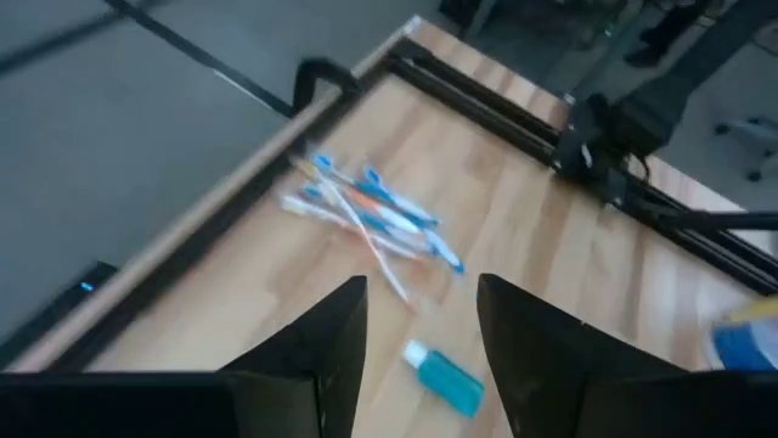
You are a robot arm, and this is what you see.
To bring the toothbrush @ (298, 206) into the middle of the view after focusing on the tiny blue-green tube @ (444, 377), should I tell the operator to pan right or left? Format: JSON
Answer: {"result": "left"}
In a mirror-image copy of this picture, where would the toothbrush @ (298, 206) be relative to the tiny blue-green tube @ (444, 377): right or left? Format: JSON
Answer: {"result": "right"}
